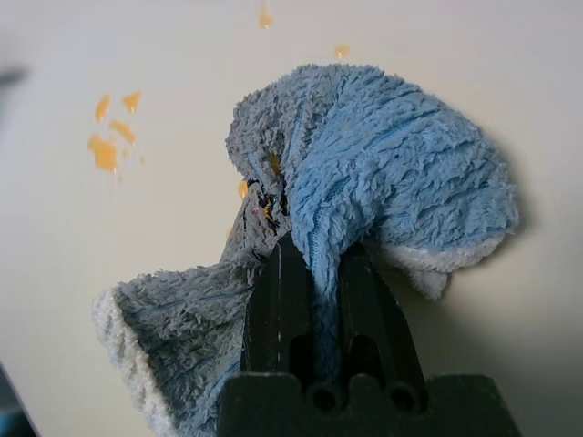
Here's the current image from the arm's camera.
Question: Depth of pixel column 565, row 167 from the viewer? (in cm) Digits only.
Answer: 10.8

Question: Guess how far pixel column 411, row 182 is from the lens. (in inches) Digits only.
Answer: 4.2

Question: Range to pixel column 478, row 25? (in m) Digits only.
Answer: 0.128

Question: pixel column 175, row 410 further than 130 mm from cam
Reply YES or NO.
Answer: NO

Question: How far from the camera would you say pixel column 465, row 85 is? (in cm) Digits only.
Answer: 12.6

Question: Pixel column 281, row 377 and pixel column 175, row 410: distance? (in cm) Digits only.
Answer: 5.0

